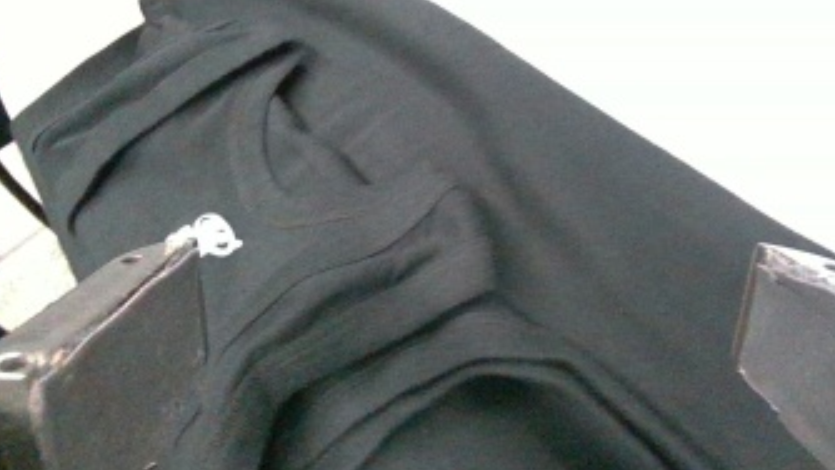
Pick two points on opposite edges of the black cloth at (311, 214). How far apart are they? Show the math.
Real size ≈ 28.3 cm
Endpoints: (48, 214), (758, 214)
Apparent size = 758 − 48 = 710 px
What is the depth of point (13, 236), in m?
1.115
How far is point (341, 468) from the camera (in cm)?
16.4
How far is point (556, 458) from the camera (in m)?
0.151
